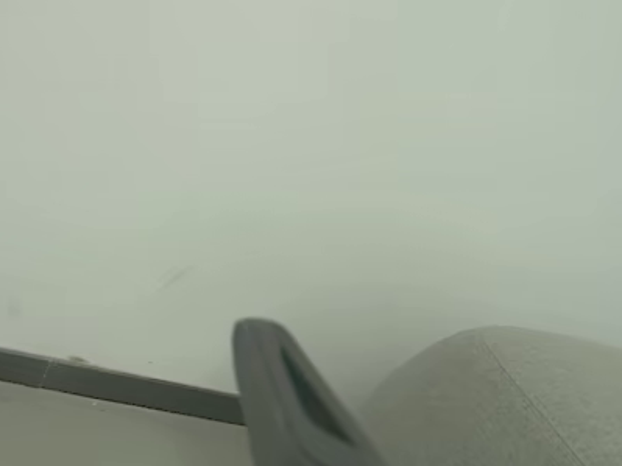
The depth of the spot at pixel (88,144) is 75.5 cm.
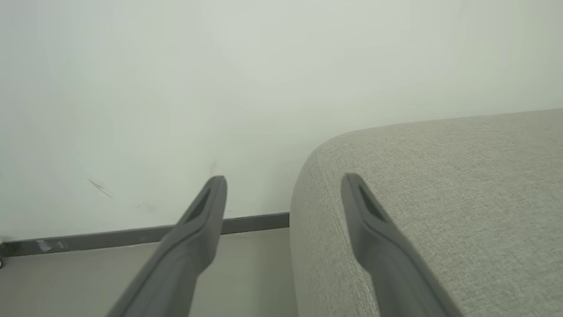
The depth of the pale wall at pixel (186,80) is 57.4 cm.
